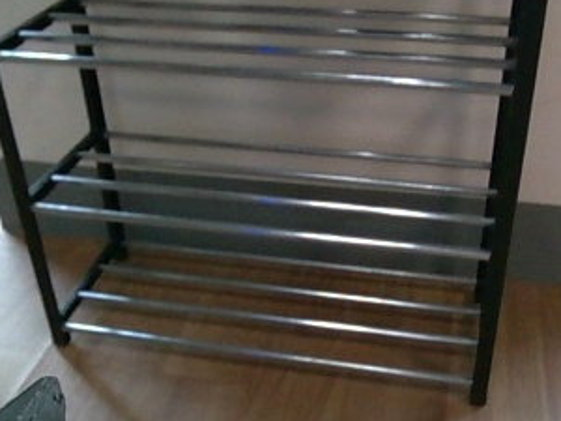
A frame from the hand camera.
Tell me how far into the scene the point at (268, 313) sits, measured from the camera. Its depth is about 920mm.
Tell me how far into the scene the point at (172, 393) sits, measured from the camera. Its depth is about 804mm.
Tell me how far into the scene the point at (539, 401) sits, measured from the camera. Its depth is about 771mm.
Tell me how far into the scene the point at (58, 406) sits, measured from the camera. Its depth is about 97mm.
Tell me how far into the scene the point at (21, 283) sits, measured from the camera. Its depth is about 986mm.
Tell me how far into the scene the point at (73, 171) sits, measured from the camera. Its depth is about 1042mm.
